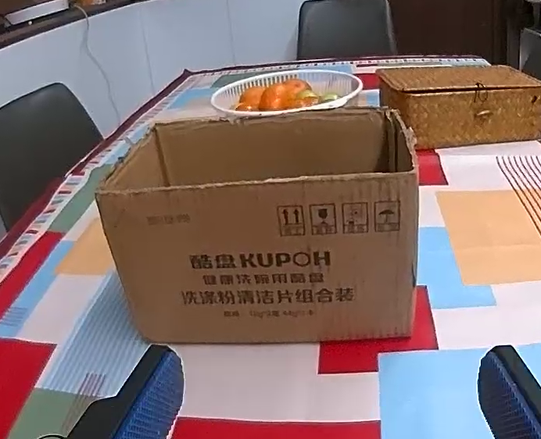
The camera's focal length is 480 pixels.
[request] What's the distance to the surface at <216, 66> from the camera position? Measure in centimetres. Reply in plain English.
[reply] I'd estimate 218.3 cm.
[request] From the camera, how far is the surface at <383, 201>? Measure in centimetres. Reply in plain English.
[reply] It's 30.7 cm away.
[request] What distance is there between the surface at <216, 66> and the surface at <522, 340>? Measure in centimetres. Reply in plain English.
[reply] Around 206.0 cm.
[request] Calculate the distance from the surface at <152, 76> to the surface at <362, 18>. Measure in centimetres. Reply in plain English.
[reply] roughly 103.5 cm
[request] When you look at this photo, can you tell me which of the two, the surface at <362, 18> or the surface at <138, 290>, is positioned farther away from the camera that took it? Reply in plain English.
[reply] That's the surface at <362, 18>.
[request] Which sits closer to the camera, the surface at <522, 340> or the surface at <491, 142>, in this frame? Reply in plain English.
[reply] The surface at <522, 340> is closer to the camera.
